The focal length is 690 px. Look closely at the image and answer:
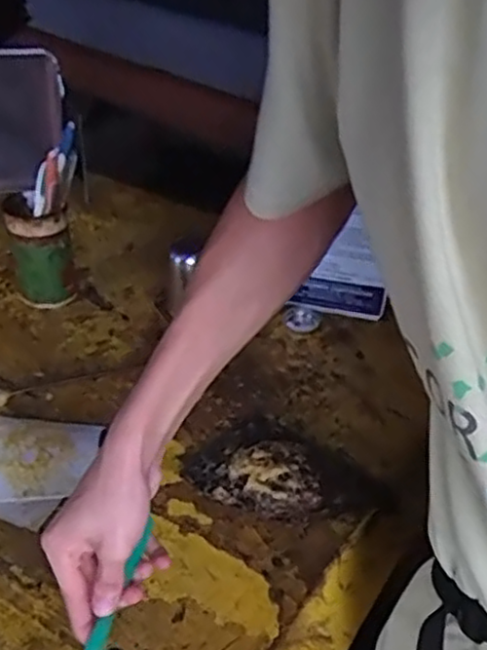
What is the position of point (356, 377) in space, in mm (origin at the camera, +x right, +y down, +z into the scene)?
(134, 65, 819)

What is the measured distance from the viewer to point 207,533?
603mm

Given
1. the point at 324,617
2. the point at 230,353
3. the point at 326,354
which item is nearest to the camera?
the point at 230,353

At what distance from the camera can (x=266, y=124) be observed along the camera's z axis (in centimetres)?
35.7

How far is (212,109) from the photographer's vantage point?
178.1 cm

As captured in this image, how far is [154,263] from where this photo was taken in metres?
1.01

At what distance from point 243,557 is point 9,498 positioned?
227 mm

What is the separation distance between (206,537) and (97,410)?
211mm

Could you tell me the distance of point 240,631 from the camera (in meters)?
0.52

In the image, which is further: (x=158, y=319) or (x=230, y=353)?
(x=158, y=319)

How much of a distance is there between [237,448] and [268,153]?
0.37 m

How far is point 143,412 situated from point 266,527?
224 millimetres

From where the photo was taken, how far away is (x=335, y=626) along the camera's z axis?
0.55m

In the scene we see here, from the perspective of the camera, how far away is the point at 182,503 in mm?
632

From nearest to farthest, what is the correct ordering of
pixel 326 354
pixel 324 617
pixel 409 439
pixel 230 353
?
1. pixel 230 353
2. pixel 324 617
3. pixel 409 439
4. pixel 326 354

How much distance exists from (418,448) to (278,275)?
0.34 metres

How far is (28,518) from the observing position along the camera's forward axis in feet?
2.02

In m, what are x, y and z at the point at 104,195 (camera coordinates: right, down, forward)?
(-0.221, -0.196, 1.169)

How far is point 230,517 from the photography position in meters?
0.62

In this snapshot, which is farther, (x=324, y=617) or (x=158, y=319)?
(x=158, y=319)

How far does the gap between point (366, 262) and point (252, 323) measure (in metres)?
0.41

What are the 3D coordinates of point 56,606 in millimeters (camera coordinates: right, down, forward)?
(-152, 228, 530)

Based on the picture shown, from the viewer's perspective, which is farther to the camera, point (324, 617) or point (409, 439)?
point (409, 439)
